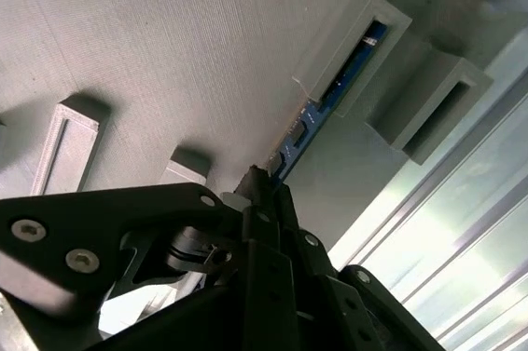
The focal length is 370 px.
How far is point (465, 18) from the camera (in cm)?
13.0
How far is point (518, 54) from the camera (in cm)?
14.0
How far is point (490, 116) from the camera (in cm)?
15.3
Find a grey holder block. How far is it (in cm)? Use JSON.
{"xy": [446, 86], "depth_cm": 12.3}
